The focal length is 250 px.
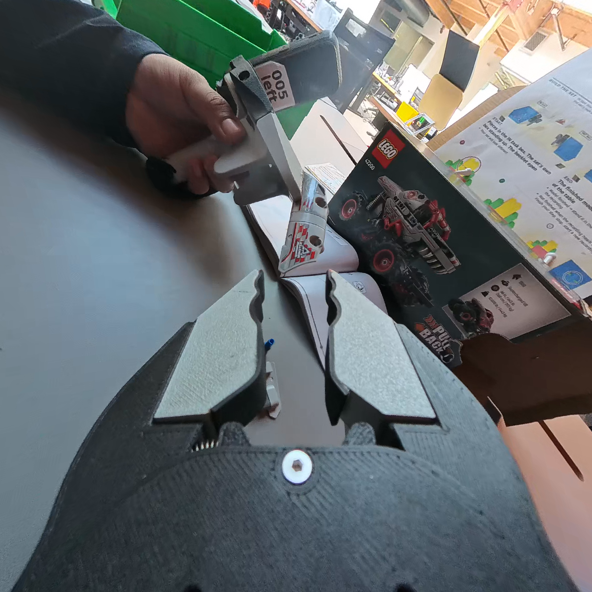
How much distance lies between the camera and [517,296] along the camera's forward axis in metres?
0.22

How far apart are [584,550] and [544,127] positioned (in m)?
0.50

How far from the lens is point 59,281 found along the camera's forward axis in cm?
15.5

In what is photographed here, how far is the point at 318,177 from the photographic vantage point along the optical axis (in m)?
0.46

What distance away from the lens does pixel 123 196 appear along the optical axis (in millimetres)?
217

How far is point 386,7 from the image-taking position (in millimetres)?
4905

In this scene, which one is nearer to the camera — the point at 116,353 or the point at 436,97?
the point at 116,353

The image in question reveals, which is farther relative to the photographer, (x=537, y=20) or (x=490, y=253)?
(x=537, y=20)

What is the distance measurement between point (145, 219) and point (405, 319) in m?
0.29

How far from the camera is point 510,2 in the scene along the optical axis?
453.4cm

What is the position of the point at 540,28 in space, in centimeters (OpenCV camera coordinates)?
(465.9, -509.4, 473.5)

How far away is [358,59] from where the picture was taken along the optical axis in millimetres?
1332

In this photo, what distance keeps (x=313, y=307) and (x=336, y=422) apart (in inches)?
3.83

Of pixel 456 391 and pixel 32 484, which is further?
pixel 32 484

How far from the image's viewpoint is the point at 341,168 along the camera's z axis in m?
0.55

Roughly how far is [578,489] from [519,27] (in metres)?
8.09

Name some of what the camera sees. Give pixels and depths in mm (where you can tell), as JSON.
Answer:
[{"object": "black Lego box", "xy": [416, 240], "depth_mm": 276}, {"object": "green bin", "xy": [198, 35], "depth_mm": 292}, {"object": "blue pin", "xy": [269, 343]}]

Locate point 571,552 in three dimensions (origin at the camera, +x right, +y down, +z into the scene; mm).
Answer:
(271, 252, 244)
